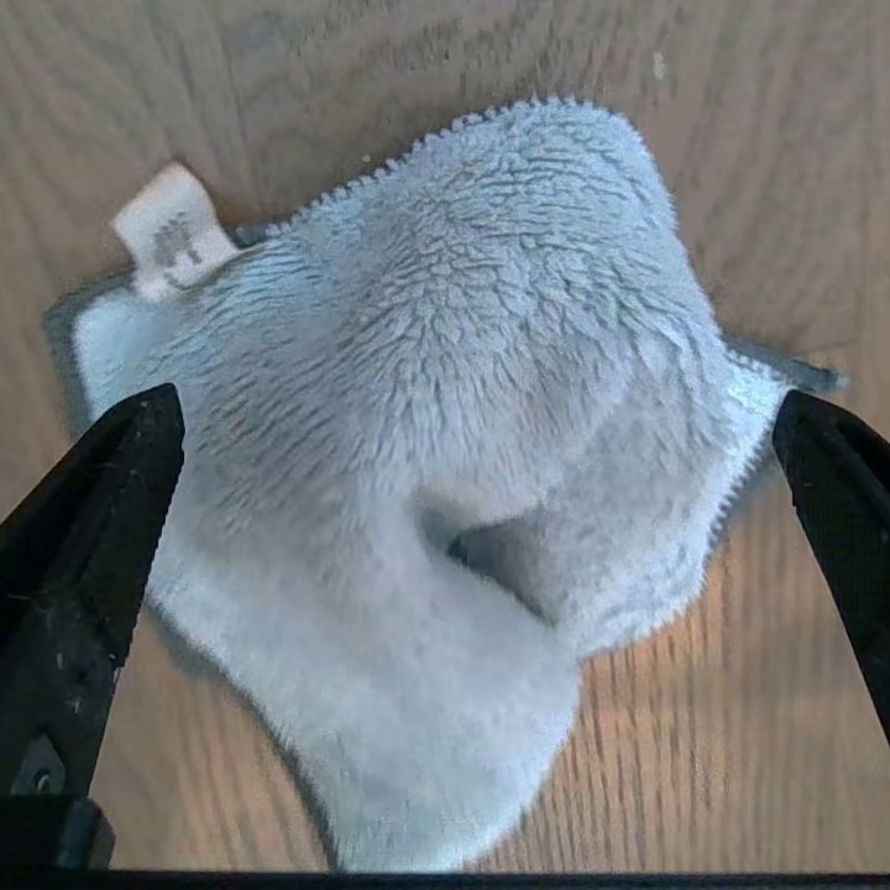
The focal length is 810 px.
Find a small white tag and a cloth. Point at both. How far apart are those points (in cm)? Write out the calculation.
Small white tag: at (173, 231), depth ≈ 15.6 cm
Cloth: at (438, 409), depth ≈ 13.7 cm
Difference in the image plane ≈ 6.2 cm
Depth difference = 15.6 - 13.7 = 1.9 cm
Straight-line distance = √(difference in the image plane² + depth difference²) = √(6.2² + 1.9²) = 6.5 cm
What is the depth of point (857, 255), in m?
0.171
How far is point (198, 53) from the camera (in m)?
0.145
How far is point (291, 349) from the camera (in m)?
0.145
